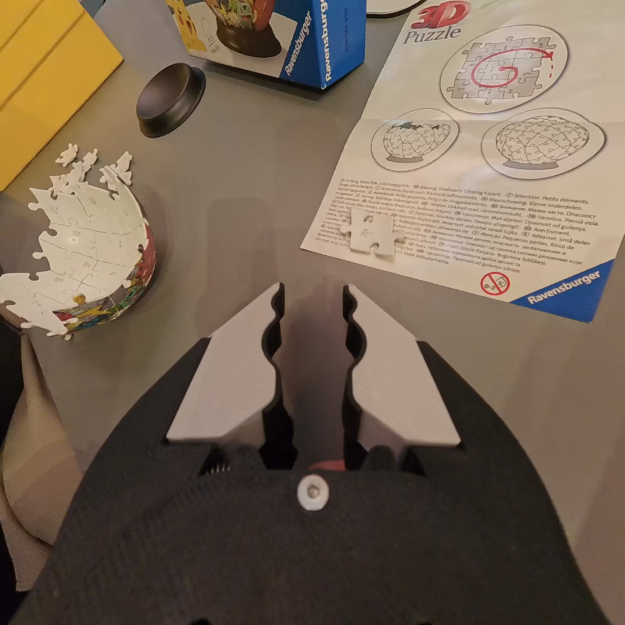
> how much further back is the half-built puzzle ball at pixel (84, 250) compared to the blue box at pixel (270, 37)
My estimate is 3.8 centimetres.
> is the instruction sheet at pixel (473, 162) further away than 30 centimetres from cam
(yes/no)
no
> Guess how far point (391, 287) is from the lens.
It's about 14.7 centimetres away.
